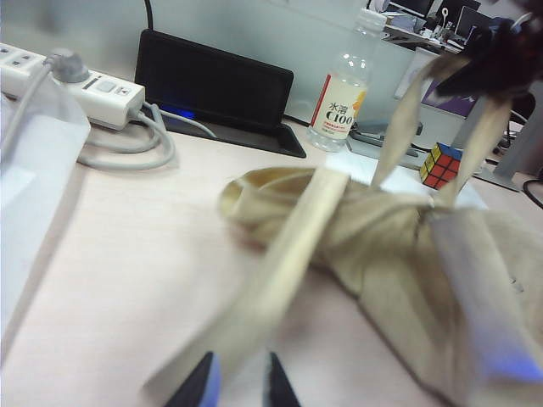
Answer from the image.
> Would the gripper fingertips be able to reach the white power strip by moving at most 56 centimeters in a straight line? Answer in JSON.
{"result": true}
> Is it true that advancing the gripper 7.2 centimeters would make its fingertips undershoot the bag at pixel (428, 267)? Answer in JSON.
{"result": true}
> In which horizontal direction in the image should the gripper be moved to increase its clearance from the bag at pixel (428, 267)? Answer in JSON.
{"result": "left"}
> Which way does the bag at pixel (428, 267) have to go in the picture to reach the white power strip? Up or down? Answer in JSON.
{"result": "up"}
